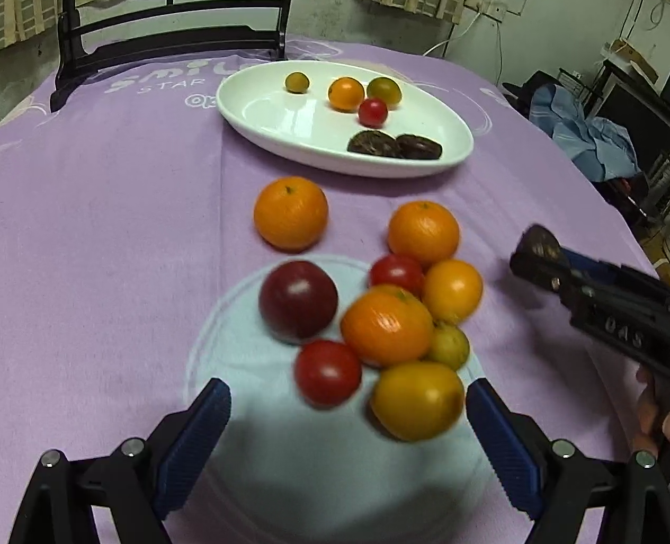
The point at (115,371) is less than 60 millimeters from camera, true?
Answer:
Nope.
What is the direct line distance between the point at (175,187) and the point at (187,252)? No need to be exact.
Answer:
66 millimeters.
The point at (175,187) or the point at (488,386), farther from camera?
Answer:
The point at (175,187).
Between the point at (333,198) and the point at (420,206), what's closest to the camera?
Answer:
The point at (420,206).
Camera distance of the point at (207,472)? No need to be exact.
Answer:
111 millimeters.
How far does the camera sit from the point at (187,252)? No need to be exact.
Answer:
178 millimeters.
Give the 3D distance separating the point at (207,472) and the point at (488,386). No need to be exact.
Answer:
117 millimeters.
